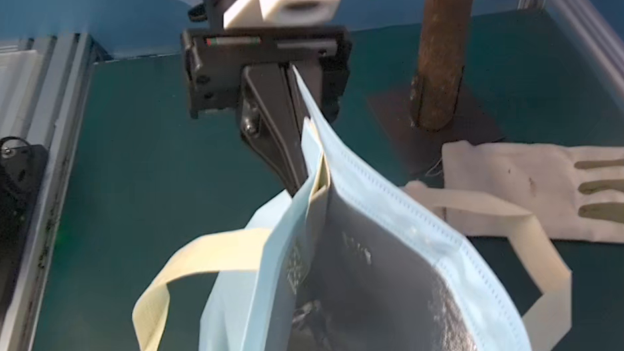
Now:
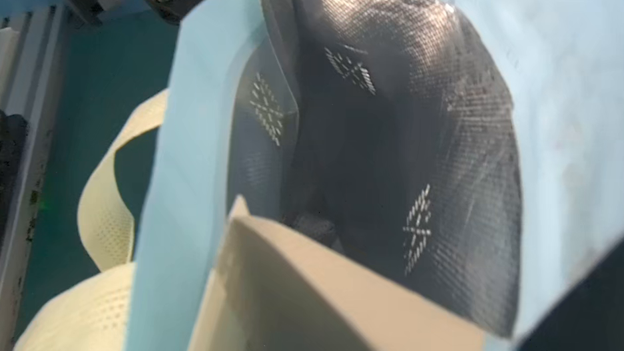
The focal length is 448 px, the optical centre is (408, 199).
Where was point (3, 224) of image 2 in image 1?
[23, 253]
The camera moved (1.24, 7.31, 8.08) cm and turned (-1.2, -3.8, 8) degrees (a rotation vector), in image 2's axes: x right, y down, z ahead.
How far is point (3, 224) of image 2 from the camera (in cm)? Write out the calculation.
Same point in image 1: (23, 253)
Lens distortion: small
Corrected for the turn = (23, 253) rotated by (1.2, 3.8, -8) degrees = (83, 289)
Parallax in x = 83 − 3 = 80 px
Pixels from centre = 83 − 408 = -325 px
Depth = (focal length × move right − pixels from centre × move ahead) / parallax = (448 × 1.24 − (-325) × 8.08) / 80 = (555.52 − (-2626)) / 80 = 3181.52 / 80 = 39.8 cm
